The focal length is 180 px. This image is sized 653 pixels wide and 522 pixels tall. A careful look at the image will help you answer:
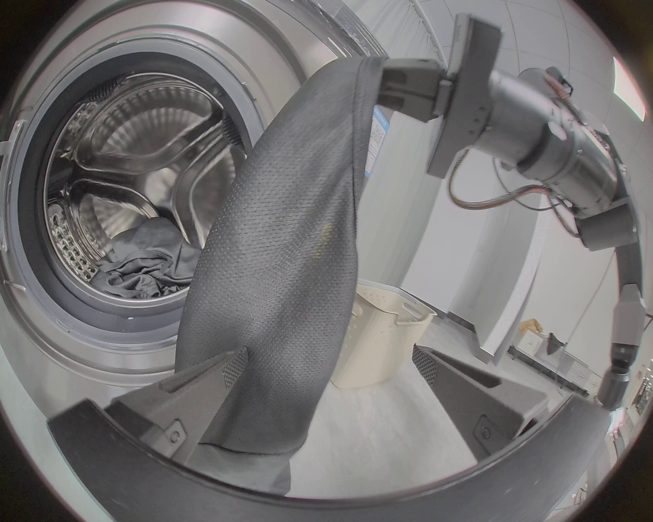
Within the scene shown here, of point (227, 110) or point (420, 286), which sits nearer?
point (227, 110)

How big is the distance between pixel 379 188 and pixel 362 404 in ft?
4.100

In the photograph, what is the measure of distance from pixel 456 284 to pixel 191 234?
2.431 m

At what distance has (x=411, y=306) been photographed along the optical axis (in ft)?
2.436

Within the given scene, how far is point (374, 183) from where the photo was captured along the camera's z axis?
1.117 metres

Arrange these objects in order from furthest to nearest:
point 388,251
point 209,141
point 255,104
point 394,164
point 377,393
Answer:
point 388,251 → point 394,164 → point 377,393 → point 209,141 → point 255,104

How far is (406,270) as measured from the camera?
219.9 centimetres

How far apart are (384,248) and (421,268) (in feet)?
2.988

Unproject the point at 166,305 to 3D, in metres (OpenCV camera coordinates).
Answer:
(-0.231, 0.066, 0.197)

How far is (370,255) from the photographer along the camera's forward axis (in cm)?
146.1

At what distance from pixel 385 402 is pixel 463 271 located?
6.409 ft

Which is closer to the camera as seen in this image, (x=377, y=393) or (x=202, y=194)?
(x=202, y=194)

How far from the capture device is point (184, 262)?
0.838 ft

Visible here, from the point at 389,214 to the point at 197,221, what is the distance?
136.6 centimetres

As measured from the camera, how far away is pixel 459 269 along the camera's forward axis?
71.81 inches

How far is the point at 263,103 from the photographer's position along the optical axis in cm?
14.1

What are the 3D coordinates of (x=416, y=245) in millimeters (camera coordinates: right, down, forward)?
(1141, -180, 2086)

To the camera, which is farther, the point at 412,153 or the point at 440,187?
the point at 440,187

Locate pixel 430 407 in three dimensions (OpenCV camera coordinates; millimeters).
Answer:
(436, 622, 535)

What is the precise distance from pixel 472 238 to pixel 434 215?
56.5 cm

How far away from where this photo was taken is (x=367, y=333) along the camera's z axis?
49.1 centimetres

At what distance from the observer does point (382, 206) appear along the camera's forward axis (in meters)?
1.290

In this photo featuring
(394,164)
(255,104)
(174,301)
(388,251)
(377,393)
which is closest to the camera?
(255,104)
